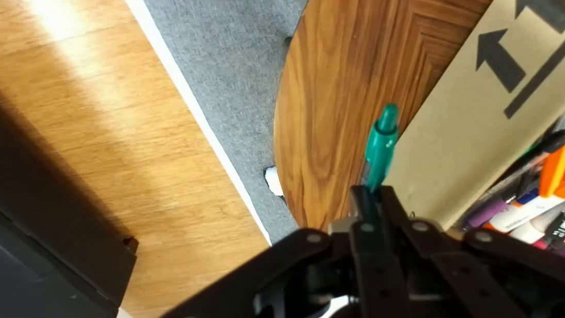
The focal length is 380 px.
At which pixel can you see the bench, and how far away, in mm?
(327, 116), 294 mm

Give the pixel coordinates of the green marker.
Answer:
(383,147)

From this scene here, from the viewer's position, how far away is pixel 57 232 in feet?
4.873

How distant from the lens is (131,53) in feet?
4.200

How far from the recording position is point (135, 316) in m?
2.528

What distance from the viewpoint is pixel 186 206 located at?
5.876 feet

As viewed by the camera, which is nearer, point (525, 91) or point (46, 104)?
point (525, 91)

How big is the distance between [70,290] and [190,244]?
1.980 ft

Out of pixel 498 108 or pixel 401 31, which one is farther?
pixel 401 31

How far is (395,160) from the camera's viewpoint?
0.301 metres

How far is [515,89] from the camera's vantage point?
197 millimetres

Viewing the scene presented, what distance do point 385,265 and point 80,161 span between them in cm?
173.7

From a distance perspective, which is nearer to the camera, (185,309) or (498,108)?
(185,309)

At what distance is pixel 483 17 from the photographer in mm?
236

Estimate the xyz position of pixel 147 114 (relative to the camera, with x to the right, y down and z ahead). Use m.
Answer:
(-0.498, -0.164, 1.443)

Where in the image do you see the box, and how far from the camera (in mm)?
(452,136), 238 mm

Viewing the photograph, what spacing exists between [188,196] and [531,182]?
1594 millimetres

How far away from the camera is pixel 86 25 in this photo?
1.220m

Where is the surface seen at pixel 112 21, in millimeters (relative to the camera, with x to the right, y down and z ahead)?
(-519, -421, 1210)

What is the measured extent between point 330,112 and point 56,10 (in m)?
1.218
